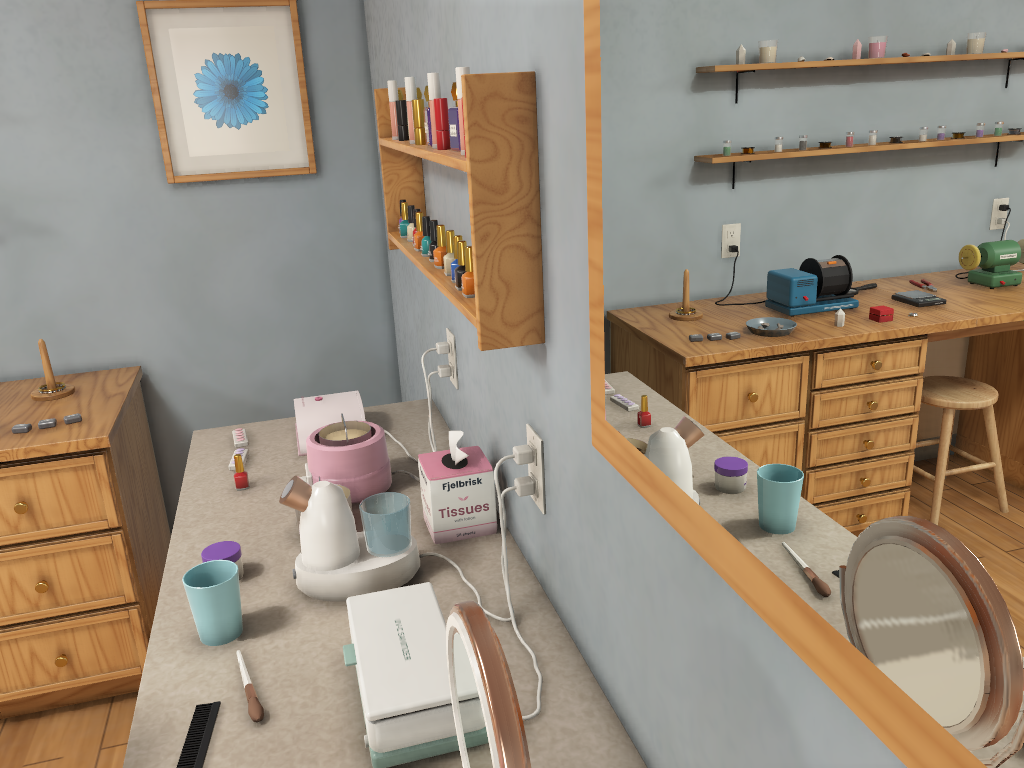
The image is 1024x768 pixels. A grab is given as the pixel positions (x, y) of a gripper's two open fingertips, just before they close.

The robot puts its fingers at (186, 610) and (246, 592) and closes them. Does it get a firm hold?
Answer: Yes

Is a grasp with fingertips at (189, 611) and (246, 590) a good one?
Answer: Yes

